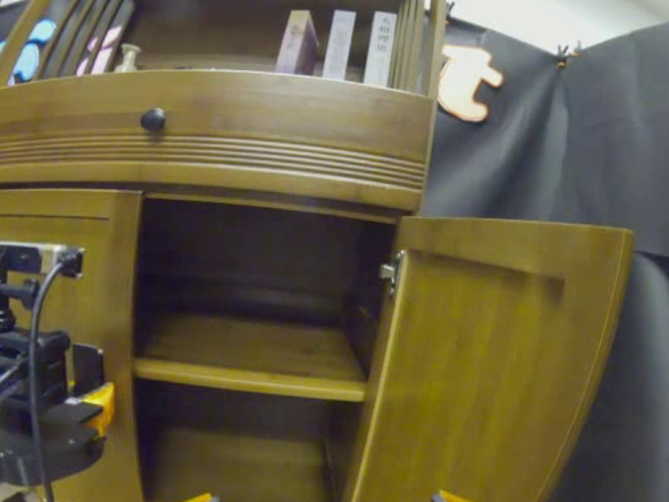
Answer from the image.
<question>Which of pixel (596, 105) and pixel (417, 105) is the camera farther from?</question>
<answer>Pixel (596, 105).</answer>
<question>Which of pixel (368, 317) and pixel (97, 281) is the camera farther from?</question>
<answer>Pixel (368, 317).</answer>
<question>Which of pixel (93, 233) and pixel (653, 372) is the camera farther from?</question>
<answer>Pixel (653, 372).</answer>
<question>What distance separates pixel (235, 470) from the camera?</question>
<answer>65cm.</answer>
